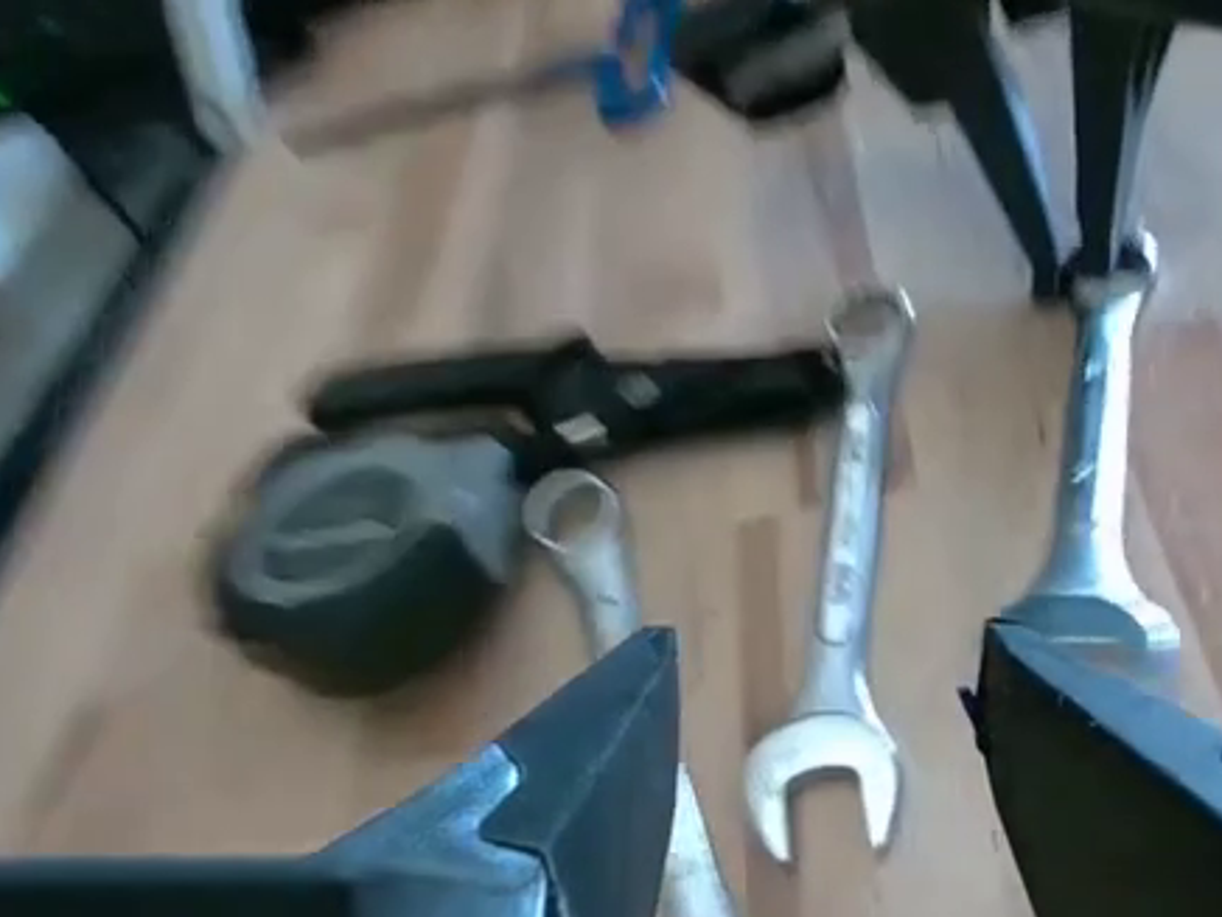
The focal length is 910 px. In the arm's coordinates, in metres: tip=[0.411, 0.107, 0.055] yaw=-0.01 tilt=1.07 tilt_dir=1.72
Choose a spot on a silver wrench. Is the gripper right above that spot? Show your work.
Silver wrench: pixel (1083, 607)
Going straight down, the gripper lands at: (913, 846)
Offset right in the image ≈ 0.038 m
Offset up in the image ≈ 0.040 m
Image right, in the arm's axes = (cos(yaw), sin(yaw)) = (cos(-0.01), sin(-0.01)) = (1.000, -0.010)
Image up, in the arm's axes = (-sin(yaw), cos(yaw)) = (0.010, 1.000)
Move = offset right × image right + offset up × image up = 0.038 × (1.000, -0.010) + 0.040 × (0.010, 1.000) = (0.038, 0.040) m
New position = tip + move = (0.411, 0.107) + (0.038, 0.040) = (0.449, 0.147) m
Distance to move = √(0.038² + 0.040²) = 0.055 m
Lined up (within 0.02 m)? 0.055 ≥ 0.02, so no
